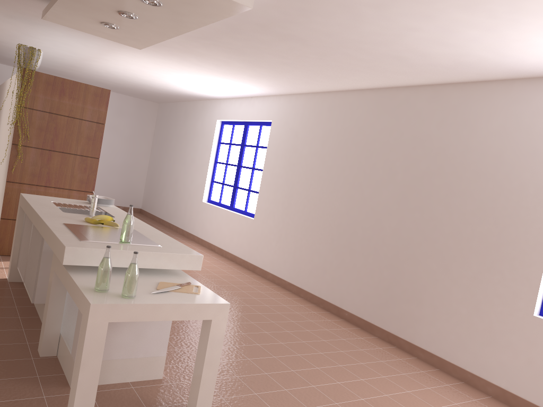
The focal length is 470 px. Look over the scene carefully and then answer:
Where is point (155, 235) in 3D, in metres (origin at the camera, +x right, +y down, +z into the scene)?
(-0.83, 0.23, 3.39)

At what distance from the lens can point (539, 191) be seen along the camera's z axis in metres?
3.55

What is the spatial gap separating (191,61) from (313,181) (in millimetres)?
2009

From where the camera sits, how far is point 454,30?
3010mm

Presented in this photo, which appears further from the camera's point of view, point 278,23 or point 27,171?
point 27,171

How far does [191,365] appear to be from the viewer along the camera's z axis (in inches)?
126

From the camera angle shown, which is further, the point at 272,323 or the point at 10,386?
the point at 272,323

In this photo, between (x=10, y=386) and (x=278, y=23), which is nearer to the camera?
(x=10, y=386)

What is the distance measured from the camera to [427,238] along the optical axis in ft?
14.1

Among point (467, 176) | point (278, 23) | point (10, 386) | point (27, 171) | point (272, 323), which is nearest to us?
point (10, 386)

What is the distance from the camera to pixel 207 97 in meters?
8.16

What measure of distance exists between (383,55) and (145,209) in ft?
25.1

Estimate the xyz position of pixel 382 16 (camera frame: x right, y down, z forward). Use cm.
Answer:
(71, -119, 301)

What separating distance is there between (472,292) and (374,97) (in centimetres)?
229

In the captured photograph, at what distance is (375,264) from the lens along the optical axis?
478 centimetres

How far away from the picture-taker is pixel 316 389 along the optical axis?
3188mm

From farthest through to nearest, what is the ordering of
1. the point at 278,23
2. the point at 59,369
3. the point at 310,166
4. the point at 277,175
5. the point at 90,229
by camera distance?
the point at 277,175, the point at 310,166, the point at 278,23, the point at 90,229, the point at 59,369

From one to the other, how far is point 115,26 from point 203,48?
1010 millimetres

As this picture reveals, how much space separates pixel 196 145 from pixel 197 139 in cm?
11

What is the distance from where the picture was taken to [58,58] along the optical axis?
695 centimetres

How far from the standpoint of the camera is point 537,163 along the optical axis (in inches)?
141

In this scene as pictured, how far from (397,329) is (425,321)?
1.07ft

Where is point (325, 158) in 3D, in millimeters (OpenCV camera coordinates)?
(643, -542, 5621)
